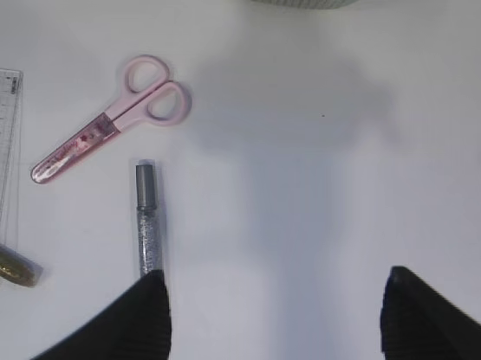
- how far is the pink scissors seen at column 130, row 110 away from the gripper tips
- 23.0 cm
